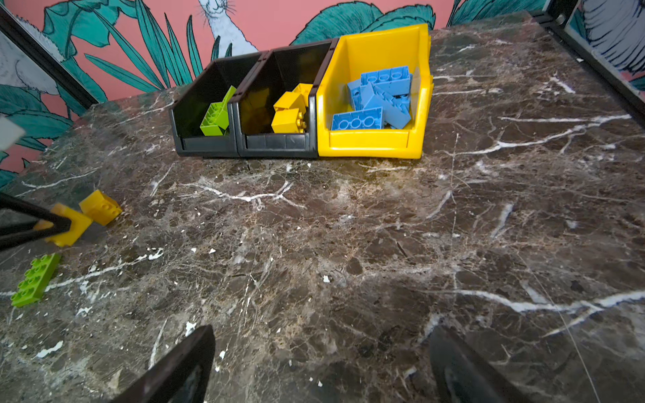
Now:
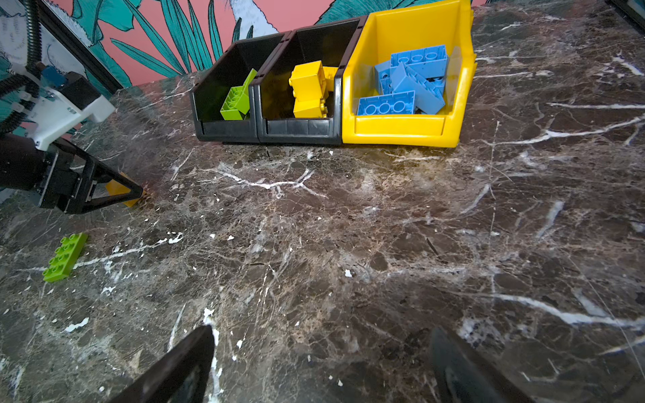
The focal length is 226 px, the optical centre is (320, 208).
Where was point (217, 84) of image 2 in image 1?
[196, 100]
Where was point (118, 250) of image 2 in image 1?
[95, 269]
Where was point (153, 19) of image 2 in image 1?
[129, 36]
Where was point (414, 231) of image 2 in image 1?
[385, 236]
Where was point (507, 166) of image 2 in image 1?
[465, 173]
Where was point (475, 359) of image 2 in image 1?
on the gripper
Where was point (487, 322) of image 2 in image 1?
[450, 316]
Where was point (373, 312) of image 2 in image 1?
[350, 314]
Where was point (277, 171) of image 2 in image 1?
[257, 184]
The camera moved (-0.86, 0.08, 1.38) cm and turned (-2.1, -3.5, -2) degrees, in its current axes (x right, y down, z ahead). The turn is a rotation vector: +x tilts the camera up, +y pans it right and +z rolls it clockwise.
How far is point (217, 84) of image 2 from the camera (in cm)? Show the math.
In image 1: (196, 100)
Lens distortion: small, but non-square pixels can throw off triangulation
Depth ~ 36.9 cm
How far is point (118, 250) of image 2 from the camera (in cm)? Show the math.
In image 1: (95, 269)
Lens distortion: small
Without the rotation = (95, 269) rotated by (2.1, 3.5, 2) degrees = (121, 250)
Shift in x = 121 - 118 = 3 px, too small to triangulate
Depth ~ 31.3 cm
